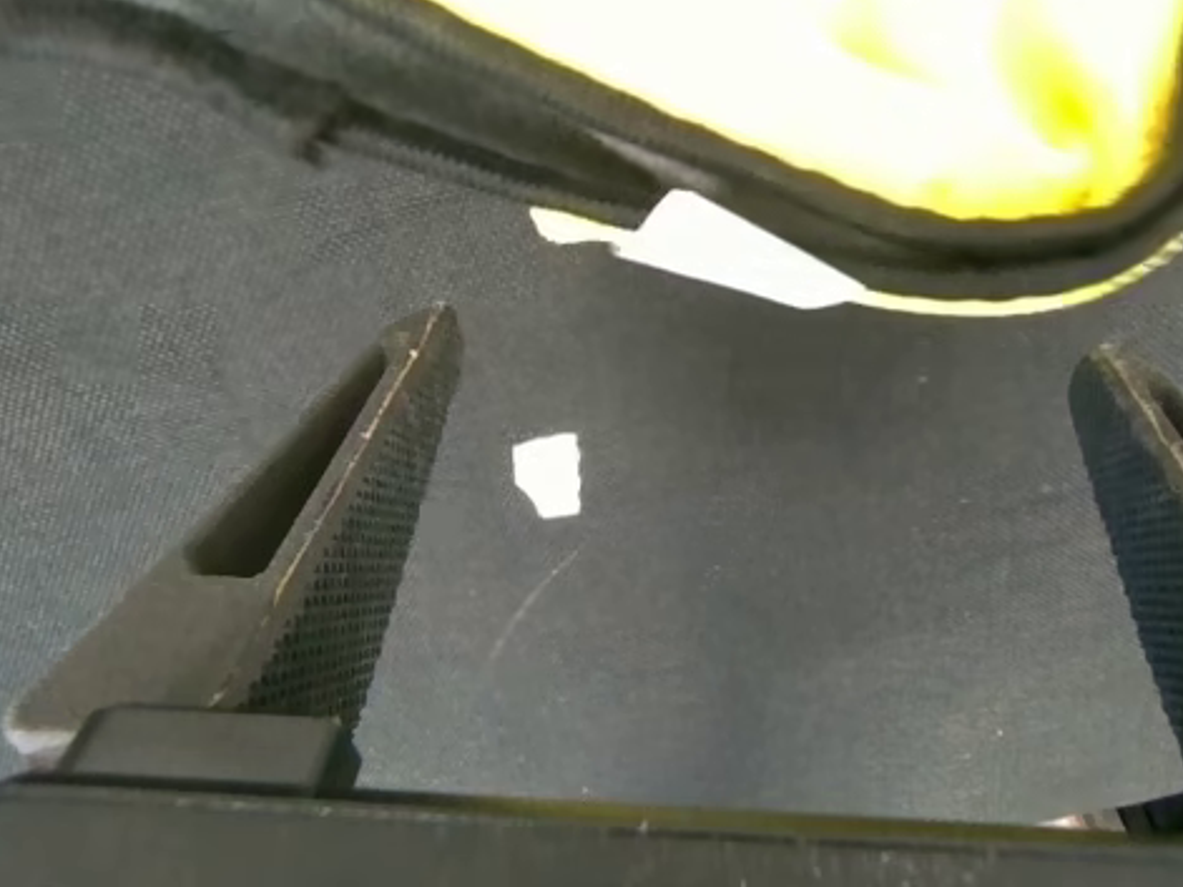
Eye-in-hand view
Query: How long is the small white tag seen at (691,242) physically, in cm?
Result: 5.6 cm.
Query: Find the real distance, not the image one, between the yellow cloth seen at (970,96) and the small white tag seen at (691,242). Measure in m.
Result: 0.069 m.
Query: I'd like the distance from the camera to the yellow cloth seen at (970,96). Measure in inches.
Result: 7.0 in.
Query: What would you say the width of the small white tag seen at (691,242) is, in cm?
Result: 1.6 cm.
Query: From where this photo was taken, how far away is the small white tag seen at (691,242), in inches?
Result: 7.6 in.
